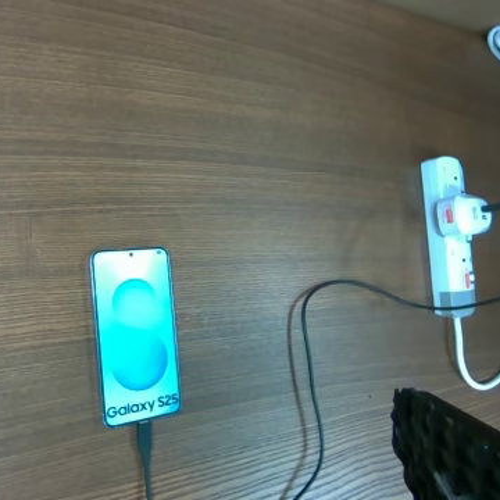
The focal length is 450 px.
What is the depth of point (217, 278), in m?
0.435
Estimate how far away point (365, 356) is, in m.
0.515
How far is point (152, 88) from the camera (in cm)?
42.3
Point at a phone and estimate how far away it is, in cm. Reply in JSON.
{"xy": [131, 279], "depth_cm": 38.5}
